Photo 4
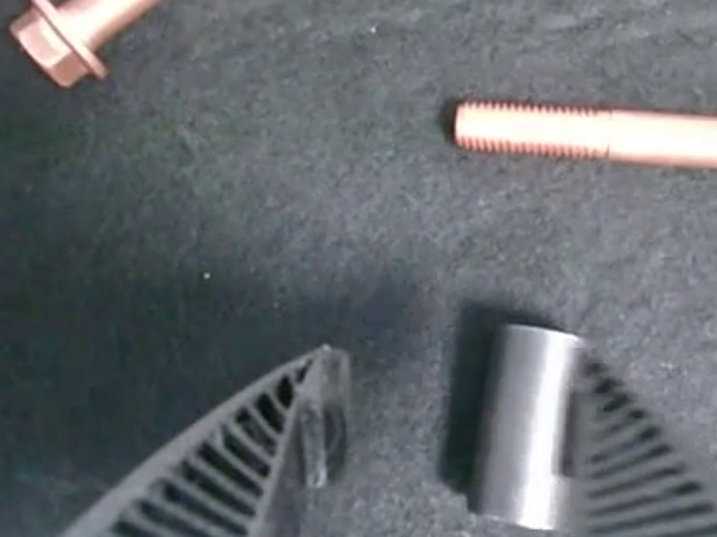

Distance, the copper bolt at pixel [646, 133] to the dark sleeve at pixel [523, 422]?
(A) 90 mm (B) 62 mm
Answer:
B
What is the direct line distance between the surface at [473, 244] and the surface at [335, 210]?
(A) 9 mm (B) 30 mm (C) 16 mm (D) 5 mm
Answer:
B
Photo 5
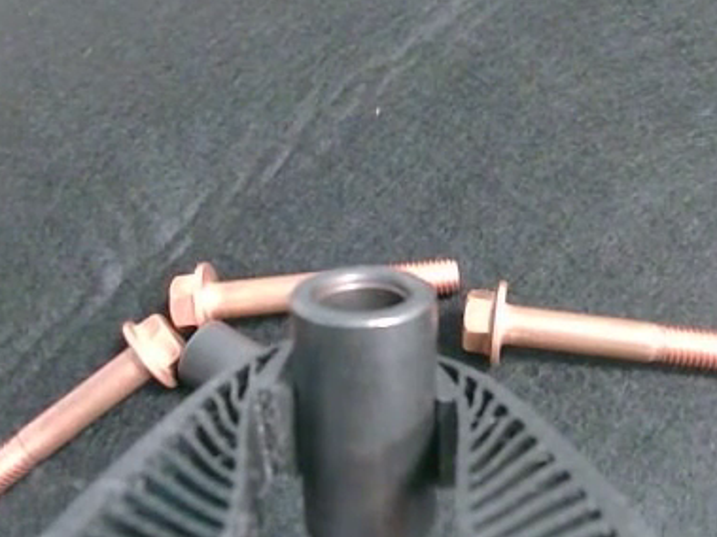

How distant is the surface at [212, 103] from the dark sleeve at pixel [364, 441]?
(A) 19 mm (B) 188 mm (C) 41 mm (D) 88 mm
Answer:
B
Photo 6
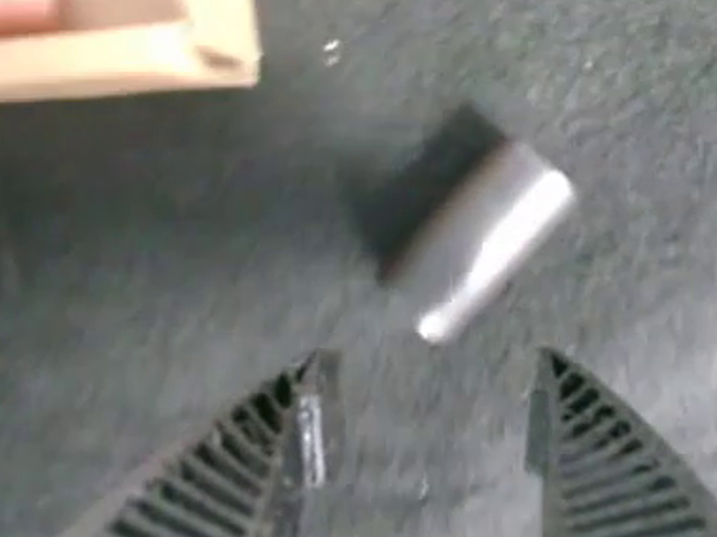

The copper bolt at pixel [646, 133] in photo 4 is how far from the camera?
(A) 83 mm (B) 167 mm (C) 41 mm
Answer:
B
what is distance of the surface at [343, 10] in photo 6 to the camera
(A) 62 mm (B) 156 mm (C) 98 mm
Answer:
B
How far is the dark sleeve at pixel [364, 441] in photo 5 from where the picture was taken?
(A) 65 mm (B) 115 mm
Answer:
B
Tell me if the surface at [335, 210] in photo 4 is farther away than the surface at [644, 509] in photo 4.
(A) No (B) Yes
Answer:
B
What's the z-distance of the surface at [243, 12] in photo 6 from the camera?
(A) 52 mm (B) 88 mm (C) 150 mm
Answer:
C
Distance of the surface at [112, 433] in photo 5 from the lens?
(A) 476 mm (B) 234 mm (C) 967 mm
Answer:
B
